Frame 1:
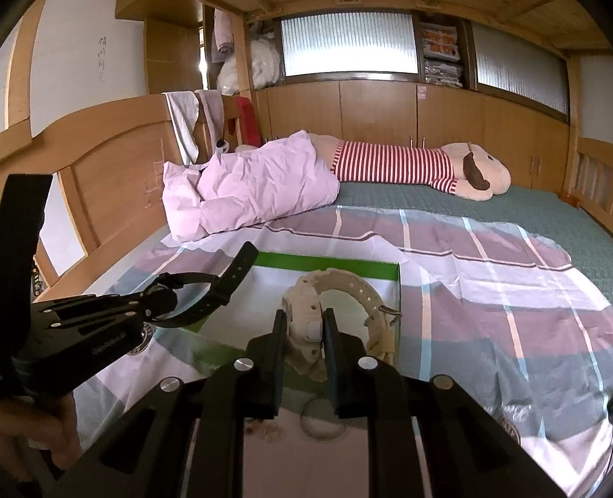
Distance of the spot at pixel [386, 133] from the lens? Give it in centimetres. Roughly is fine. 109 cm
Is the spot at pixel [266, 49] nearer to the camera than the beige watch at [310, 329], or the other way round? the beige watch at [310, 329]
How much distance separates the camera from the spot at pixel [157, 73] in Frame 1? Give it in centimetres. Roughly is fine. 151 cm
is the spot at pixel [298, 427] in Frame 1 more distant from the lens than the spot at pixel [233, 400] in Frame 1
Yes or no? yes
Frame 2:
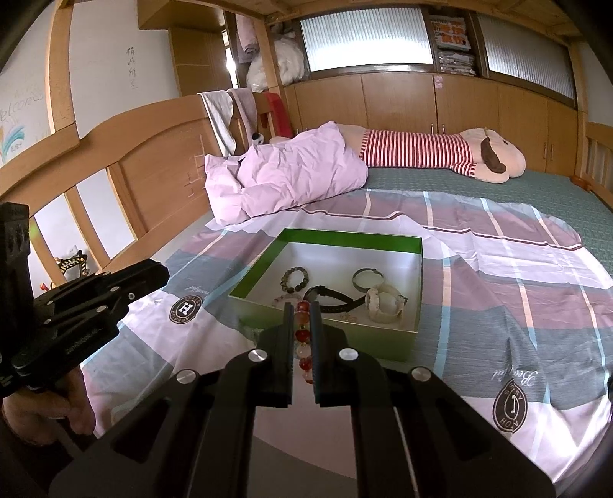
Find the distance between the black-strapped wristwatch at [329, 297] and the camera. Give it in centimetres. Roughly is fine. 40 cm
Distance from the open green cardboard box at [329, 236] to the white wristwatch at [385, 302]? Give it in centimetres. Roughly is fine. 18 cm
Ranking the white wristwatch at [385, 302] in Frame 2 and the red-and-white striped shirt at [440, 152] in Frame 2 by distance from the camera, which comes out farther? the red-and-white striped shirt
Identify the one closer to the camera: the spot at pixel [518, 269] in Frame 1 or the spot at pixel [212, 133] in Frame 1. the spot at pixel [518, 269] in Frame 1
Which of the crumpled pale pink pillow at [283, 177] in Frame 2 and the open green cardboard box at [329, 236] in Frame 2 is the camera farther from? the crumpled pale pink pillow
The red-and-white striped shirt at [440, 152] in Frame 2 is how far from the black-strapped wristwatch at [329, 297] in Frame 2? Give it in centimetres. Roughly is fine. 86 cm
